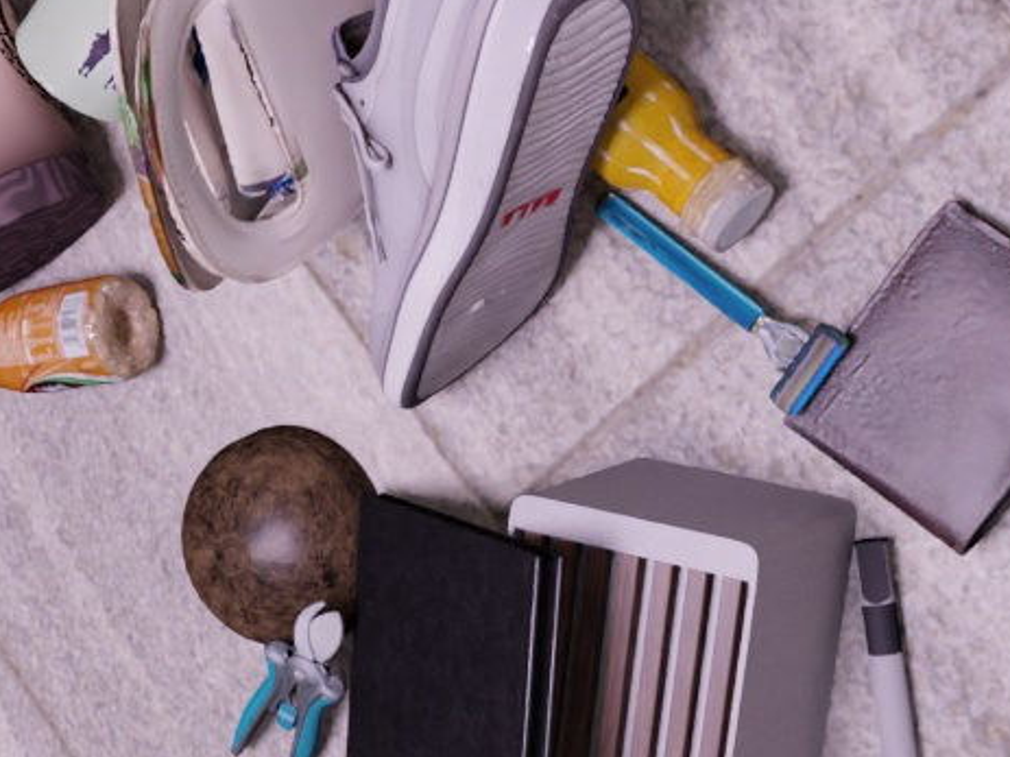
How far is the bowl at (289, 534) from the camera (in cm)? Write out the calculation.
Edge pixels: (273, 425), (273, 642)
True span parallel to the image plane ≈ 11.5 cm
Apparent span = 642 − 425 = 217 px
Focal length ≈ 2000 px
Distance from the camera = focal length × true span / apparent span = 2000 × 11.5 / 217 = 106.0 cm
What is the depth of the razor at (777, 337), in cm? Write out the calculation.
Edge pixels: (596, 204), (846, 356)
True span parallel to the image plane ≈ 13.2 cm
Apparent span = √((846 − 596)² + (356 − 204)²) = 293 px
Distance from the camera = focal length × true span / apparent span = 2000 × 13.2 / 293 = 90.1 cm
